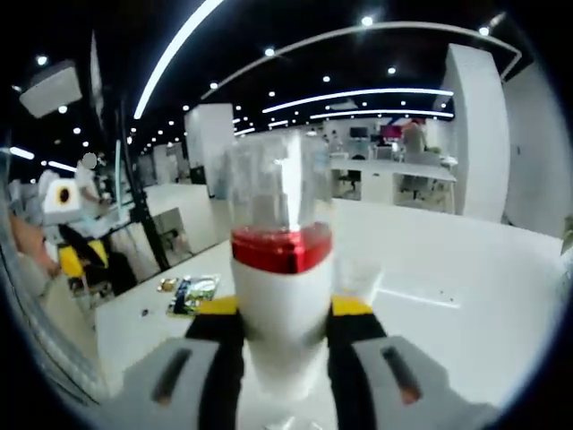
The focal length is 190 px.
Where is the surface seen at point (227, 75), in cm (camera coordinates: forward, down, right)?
(288.1, -277.3, -117.7)

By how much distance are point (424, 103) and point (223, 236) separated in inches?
256.67

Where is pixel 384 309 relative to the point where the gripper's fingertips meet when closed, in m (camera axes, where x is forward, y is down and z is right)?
(0.166, 0.130, 0.179)

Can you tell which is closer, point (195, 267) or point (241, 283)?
point (241, 283)

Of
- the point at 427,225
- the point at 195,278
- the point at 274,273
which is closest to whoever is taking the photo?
the point at 274,273

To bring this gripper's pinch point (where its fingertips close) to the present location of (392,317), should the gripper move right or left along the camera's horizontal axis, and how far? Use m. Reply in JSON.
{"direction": "right", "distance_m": 0.186}

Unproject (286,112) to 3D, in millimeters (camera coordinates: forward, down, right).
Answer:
(5440, -3273, 14)

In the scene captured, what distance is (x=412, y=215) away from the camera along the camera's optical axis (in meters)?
0.677

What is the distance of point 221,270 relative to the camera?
0.483 metres

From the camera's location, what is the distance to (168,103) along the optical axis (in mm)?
3363

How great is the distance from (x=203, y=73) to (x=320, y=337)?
4.111m

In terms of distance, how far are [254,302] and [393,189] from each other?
2371mm

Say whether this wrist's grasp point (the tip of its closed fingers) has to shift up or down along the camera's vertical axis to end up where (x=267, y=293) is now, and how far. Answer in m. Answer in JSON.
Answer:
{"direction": "up", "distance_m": 0.023}

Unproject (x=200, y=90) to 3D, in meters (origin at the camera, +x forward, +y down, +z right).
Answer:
(3.333, -2.850, -1.982)

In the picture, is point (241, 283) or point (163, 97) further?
point (163, 97)

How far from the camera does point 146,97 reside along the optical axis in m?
2.281

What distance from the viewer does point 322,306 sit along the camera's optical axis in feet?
0.272

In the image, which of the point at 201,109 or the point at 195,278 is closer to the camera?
the point at 195,278

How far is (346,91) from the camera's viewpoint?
4047mm

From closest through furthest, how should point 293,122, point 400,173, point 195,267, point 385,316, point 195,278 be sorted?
1. point 385,316
2. point 195,278
3. point 195,267
4. point 400,173
5. point 293,122

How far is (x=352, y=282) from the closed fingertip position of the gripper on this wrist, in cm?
8.1

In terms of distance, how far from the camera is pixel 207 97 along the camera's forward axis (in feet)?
12.450

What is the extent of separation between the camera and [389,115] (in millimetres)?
4582

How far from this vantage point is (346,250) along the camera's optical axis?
51.5cm

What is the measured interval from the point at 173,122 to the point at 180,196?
14.608 feet

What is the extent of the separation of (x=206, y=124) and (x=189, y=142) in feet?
2.453
